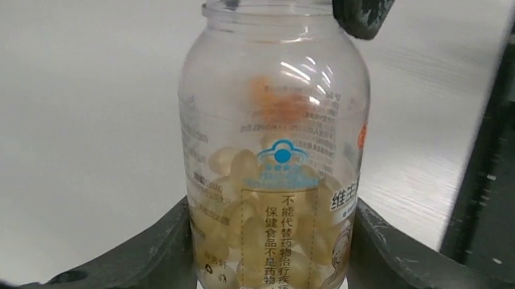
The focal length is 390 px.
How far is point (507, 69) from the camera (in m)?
0.476
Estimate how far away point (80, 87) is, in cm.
48.1
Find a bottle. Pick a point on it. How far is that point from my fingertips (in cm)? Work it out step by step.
Where the fingertips would meet: at (276, 202), depth: about 14.9 cm
Bottle: at (274, 82), depth: about 8.7 cm
Forward = object depth - fingertip depth = 8.7 - 14.9 = -6.2 cm
Right of the fingertips: about 0.0 cm
Down from the fingertips: about -3.4 cm
Straight-line distance = sqrt(forward^2 + right^2 + down^2) = sqrt((-6.2)^2 + 0.0^2 + (-3.4)^2) = 7.1 cm
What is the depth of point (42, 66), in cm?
49.1
